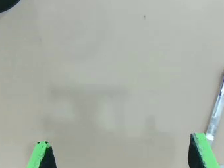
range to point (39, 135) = 9.1 inches.
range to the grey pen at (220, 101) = 9.9 inches.
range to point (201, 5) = 10.6 inches.
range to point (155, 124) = 9.7 inches.
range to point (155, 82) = 9.9 inches.
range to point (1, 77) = 9.2 inches.
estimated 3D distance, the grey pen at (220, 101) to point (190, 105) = 1.4 inches.
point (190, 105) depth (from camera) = 10.0 inches.
